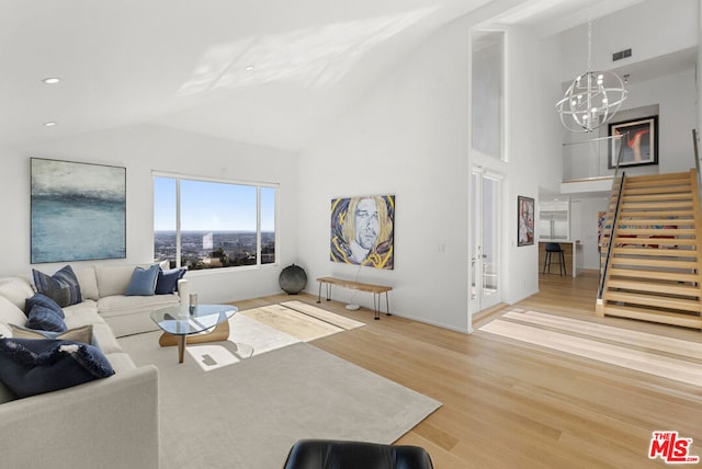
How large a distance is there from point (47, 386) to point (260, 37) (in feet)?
9.96

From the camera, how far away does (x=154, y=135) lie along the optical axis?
16.9 feet

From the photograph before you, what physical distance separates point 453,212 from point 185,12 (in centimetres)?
360

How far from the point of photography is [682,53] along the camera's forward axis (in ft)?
23.2

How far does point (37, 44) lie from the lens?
1.87m

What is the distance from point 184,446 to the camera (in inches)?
82.7

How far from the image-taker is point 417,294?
496cm

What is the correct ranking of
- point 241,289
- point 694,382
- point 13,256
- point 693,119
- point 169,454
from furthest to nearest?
point 693,119 > point 241,289 > point 13,256 > point 694,382 > point 169,454

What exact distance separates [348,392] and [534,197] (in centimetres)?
577

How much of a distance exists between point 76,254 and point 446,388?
194 inches

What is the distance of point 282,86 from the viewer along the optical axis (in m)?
4.70

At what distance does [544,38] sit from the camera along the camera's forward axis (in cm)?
719

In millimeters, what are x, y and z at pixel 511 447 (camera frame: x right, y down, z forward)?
(1035, 1374, 2129)

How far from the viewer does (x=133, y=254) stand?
4.96 metres

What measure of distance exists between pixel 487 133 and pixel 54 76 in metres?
5.50

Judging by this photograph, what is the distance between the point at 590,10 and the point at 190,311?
772cm

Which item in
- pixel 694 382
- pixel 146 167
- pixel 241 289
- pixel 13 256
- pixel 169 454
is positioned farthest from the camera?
pixel 241 289

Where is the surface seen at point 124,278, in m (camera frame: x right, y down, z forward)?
(-3.12, 0.61, 4.55)

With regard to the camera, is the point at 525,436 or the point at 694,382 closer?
the point at 525,436

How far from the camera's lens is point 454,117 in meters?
4.49

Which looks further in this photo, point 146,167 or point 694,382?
point 146,167

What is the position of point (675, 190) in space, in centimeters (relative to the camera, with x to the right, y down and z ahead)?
(635, -87, 648)

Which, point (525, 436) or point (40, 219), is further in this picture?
point (40, 219)
